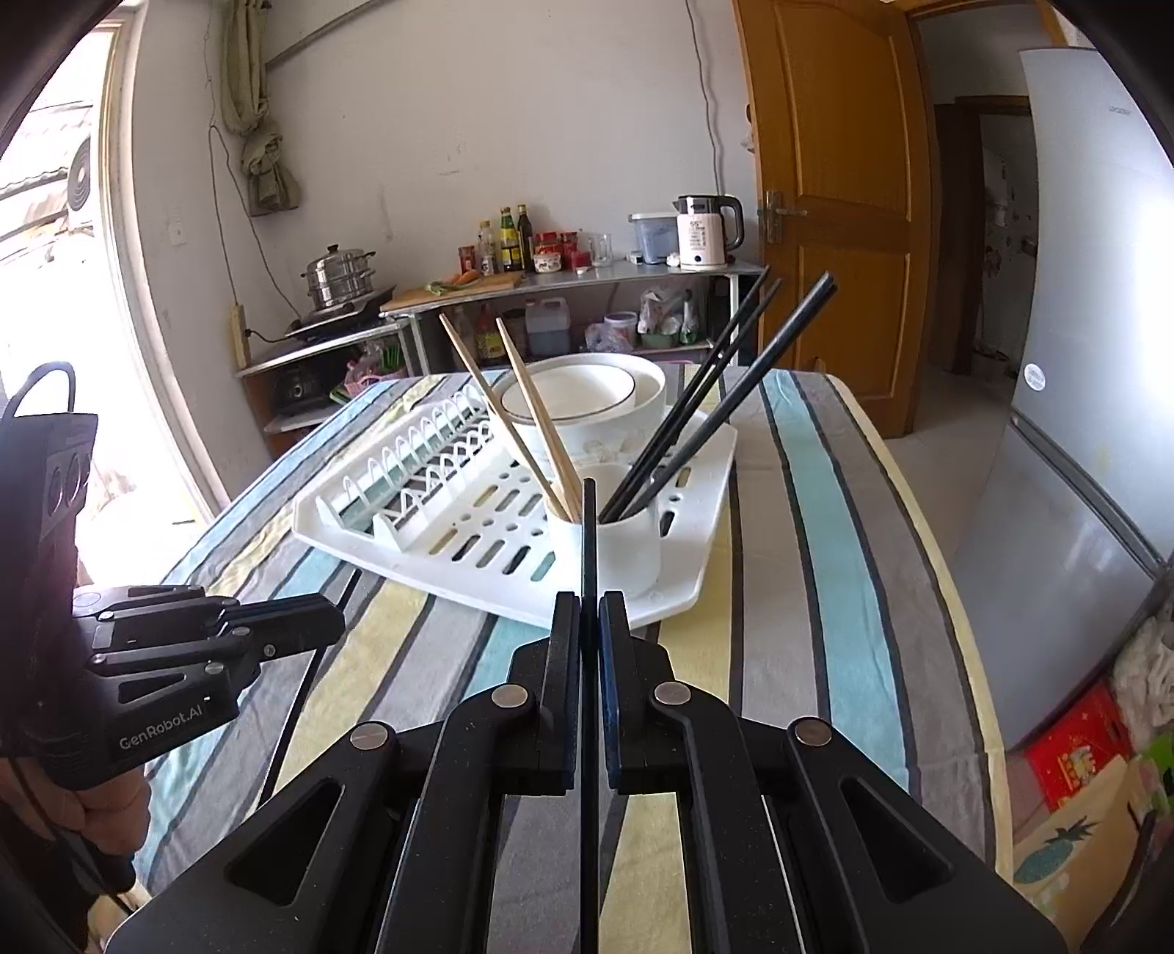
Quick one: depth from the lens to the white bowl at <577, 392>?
0.424 m
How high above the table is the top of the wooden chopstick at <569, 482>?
0.116 m
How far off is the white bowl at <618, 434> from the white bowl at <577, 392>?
0.107 m
